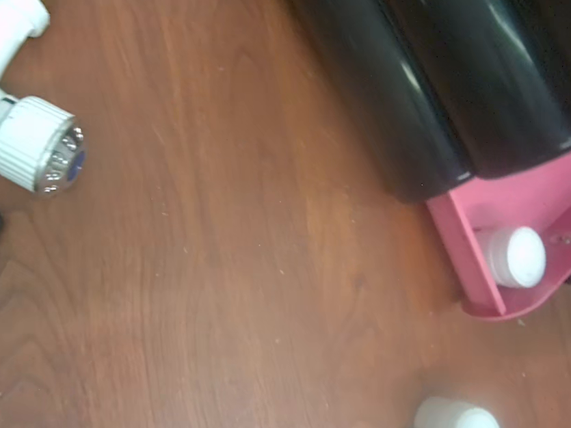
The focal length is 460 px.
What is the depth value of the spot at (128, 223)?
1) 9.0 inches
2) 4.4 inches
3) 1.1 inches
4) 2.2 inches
1

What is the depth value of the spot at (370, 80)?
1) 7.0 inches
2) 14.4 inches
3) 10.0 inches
3

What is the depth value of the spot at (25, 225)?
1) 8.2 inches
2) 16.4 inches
1

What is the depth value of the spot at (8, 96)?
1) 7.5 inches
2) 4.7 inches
1

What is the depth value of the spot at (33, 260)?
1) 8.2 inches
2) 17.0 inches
1

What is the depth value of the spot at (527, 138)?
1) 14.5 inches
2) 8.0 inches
2

